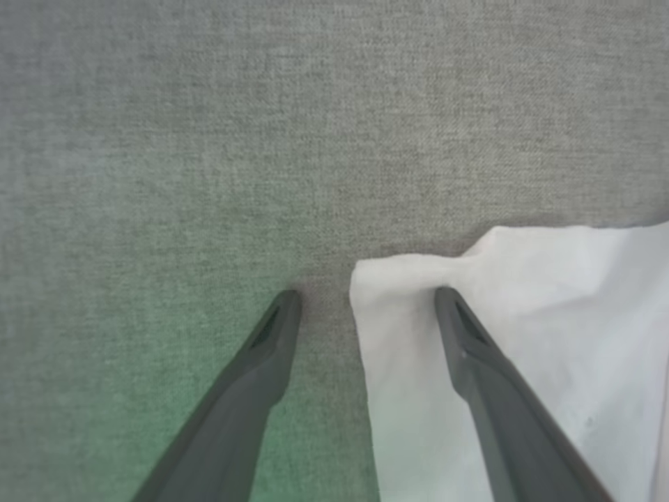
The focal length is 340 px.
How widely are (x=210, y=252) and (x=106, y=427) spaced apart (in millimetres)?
54

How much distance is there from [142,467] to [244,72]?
0.361 ft

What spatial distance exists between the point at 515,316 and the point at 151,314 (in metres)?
0.099

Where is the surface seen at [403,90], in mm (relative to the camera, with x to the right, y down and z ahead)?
(19, -45, 93)

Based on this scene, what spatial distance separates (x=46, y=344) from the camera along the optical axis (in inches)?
3.83

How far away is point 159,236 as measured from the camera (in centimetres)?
9.6

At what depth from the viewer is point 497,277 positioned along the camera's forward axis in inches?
3.64

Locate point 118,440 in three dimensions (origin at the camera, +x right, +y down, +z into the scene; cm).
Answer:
(-5.7, 5.0, 9.7)

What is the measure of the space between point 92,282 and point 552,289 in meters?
0.127

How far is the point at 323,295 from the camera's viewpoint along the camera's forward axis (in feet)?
0.307

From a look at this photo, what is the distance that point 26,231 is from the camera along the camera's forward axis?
0.098 metres

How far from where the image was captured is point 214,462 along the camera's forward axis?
64mm

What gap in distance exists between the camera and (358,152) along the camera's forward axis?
0.093 m

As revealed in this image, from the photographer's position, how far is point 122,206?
0.097m

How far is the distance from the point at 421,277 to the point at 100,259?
0.283 ft

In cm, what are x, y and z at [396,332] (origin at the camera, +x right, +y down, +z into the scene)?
(1.7, 2.3, 9.5)

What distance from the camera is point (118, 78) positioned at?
0.320ft

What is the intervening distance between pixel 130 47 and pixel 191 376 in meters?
0.092
